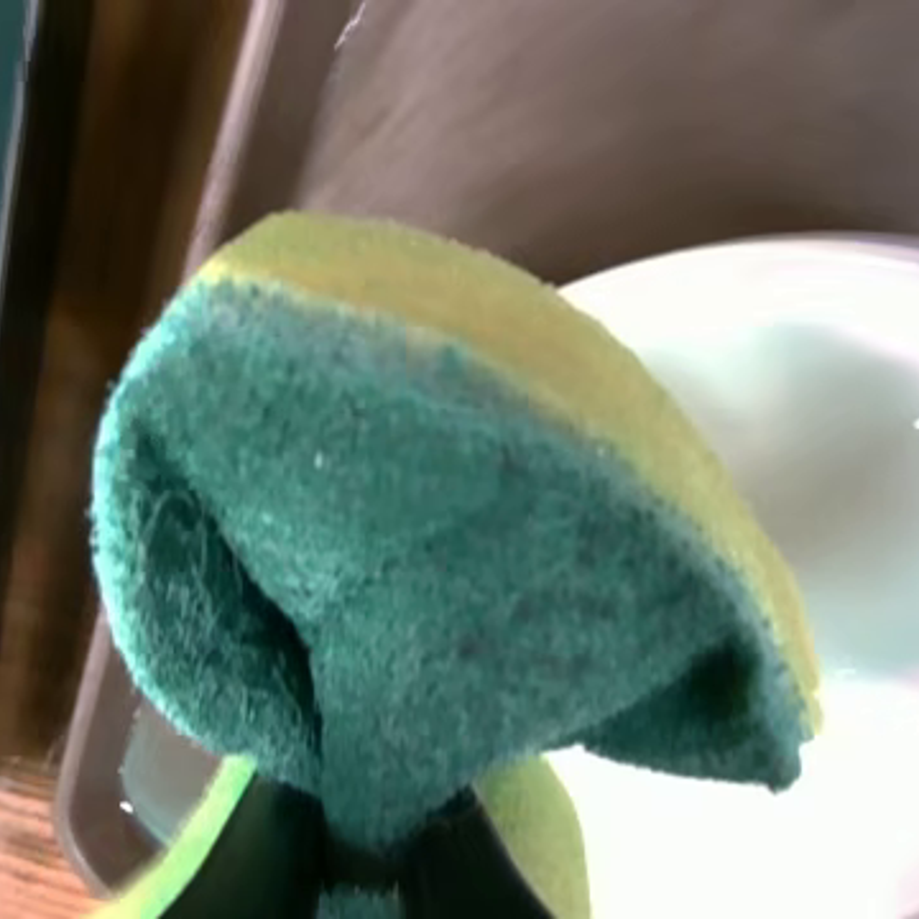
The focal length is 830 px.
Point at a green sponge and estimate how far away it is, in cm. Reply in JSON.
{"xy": [448, 575], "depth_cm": 6.8}
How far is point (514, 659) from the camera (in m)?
0.070
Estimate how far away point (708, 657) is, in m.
0.071
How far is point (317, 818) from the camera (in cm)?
6.9
